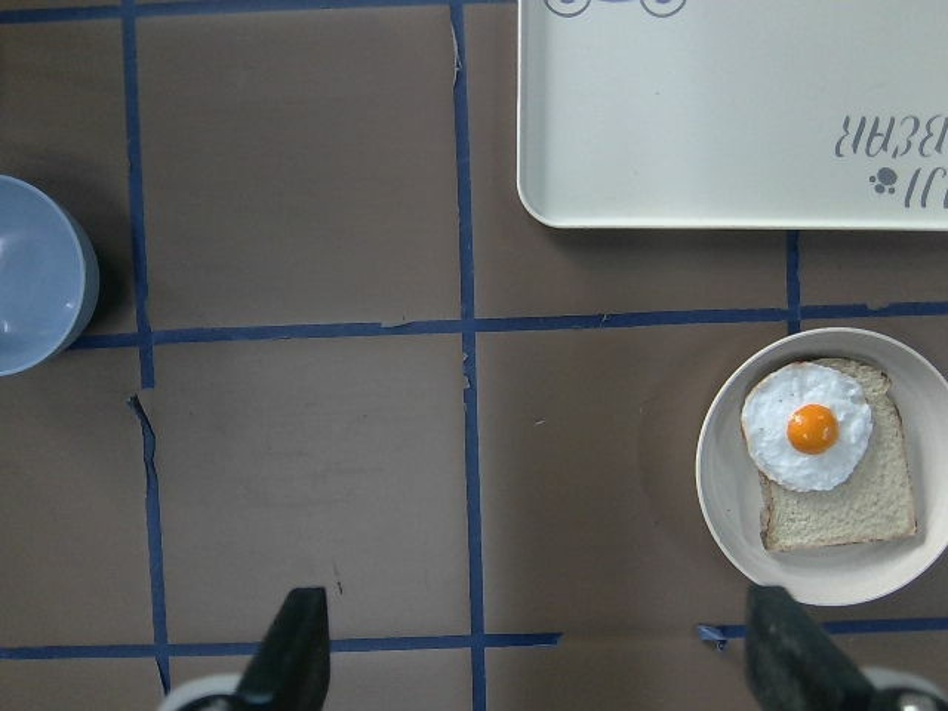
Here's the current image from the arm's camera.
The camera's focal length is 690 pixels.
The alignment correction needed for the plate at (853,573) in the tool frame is 0.264m right and 0.137m down.
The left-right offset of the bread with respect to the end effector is 0.271m right.
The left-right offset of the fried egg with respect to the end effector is 0.216m right.
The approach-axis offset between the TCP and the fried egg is 0.318m.
